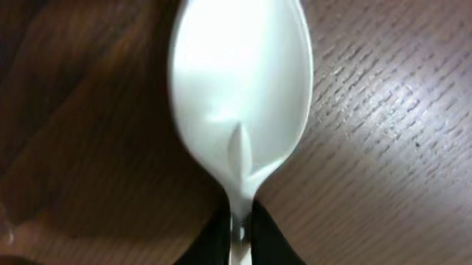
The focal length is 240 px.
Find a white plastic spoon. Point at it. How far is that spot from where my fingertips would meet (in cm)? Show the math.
Where the fingertips would meet: pixel (235, 217), depth ~ 9.5 cm
White plastic spoon: pixel (240, 96), depth ~ 7.7 cm
Ahead = object depth - fingertip depth = 7.7 - 9.5 = -1.8 cm
Right of the fingertips ~ 0.2 cm
Down from the fingertips ~ -4.5 cm
Distance = sqrt(ahead**2 + right**2 + down**2) = sqrt((-1.8)**2 + 0.2**2 + (-4.5)**2) = 4.9 cm
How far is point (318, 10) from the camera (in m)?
0.07
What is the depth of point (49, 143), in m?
0.08
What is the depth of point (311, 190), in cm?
9.1
